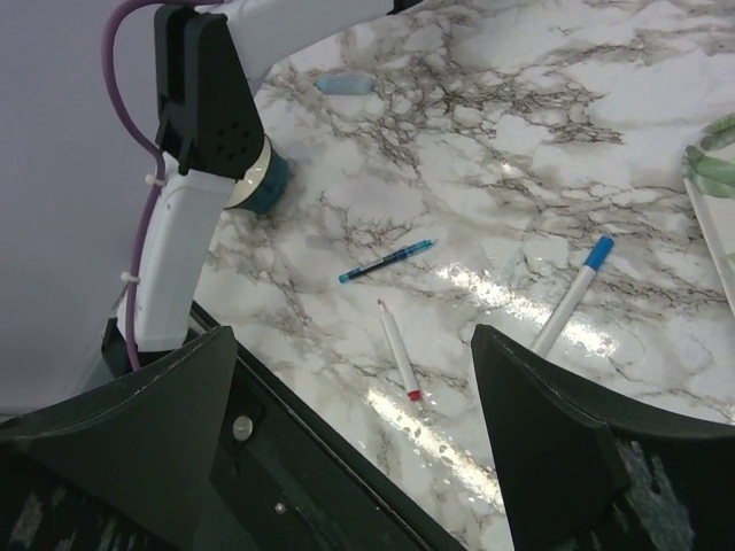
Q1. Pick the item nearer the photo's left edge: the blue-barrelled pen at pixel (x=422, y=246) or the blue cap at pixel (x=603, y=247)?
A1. the blue-barrelled pen

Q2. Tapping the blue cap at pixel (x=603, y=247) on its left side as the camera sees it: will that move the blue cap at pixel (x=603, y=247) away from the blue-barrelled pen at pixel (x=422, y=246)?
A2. yes

